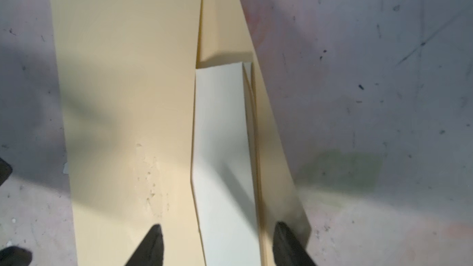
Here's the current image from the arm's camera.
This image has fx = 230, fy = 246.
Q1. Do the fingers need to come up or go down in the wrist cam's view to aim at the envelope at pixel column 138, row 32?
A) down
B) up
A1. B) up

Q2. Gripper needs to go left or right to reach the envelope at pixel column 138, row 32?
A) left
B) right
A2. A) left

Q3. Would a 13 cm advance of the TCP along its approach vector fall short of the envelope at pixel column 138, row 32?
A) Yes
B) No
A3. B) No

